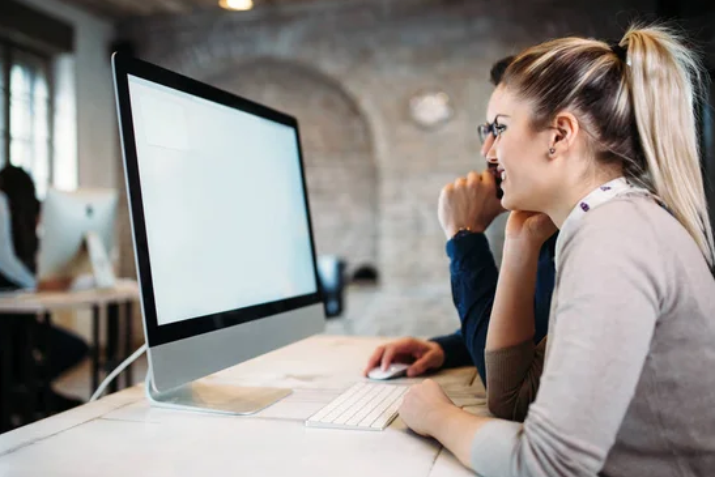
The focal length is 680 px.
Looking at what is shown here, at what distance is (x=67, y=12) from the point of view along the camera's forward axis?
5532 millimetres

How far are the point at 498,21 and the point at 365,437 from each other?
4.96 metres

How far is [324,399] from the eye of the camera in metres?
1.10

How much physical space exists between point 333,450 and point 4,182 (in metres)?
3.02

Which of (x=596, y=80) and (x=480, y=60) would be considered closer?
(x=596, y=80)

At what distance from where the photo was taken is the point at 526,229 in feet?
3.36

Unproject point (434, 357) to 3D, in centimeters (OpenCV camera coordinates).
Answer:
(15, 23, 134)

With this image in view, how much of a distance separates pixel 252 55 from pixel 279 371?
4.87m

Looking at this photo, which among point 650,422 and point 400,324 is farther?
point 400,324

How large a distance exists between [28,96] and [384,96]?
2.79 meters

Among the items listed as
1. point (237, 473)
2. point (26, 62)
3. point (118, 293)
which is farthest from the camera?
point (26, 62)

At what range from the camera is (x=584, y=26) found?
523 cm

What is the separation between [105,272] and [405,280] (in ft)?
9.27

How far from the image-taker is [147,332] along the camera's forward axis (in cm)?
89

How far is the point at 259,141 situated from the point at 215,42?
16.3ft

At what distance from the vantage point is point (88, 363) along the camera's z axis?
17.7ft

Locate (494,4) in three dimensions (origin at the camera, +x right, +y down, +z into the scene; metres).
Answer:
(1.07, -1.82, 5.32)

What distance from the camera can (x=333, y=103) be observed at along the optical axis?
581cm

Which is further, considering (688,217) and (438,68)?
(438,68)

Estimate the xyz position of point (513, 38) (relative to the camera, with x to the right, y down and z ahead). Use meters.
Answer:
(1.21, -1.56, 5.34)

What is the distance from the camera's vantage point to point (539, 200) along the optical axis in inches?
35.9

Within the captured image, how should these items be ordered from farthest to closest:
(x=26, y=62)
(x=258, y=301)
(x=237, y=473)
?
(x=26, y=62) > (x=258, y=301) > (x=237, y=473)

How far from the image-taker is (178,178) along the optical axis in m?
1.01
